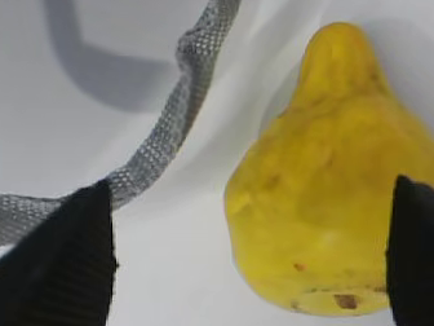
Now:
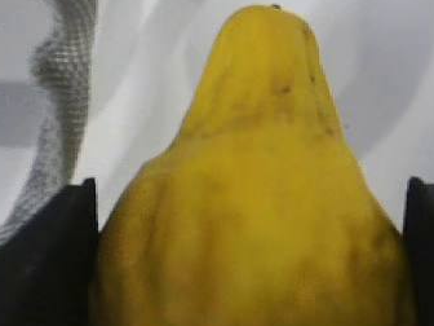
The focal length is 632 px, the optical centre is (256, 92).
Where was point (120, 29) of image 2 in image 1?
[229, 38]
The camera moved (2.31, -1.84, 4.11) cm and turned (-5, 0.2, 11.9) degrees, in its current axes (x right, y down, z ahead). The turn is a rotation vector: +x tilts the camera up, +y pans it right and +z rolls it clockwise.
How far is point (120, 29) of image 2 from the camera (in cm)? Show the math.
Same point in image 1: (229, 38)
Lens distortion: small
Without the rotation = (229, 38) rotated by (5, -0.2, -11.9) degrees = (210, -11)
Disparity in x = 210 - 120 = 90 px
Pixels from centre = 210 - 256 = -46 px
Depth = (focal length · move right - pixels from centre · move ahead) / disparity = (632 · 2.31 - (-46) · 4.11) / 90 = (1459.92 - (-189.06)) / 90 = 1648.98 / 90 = 18.3 cm
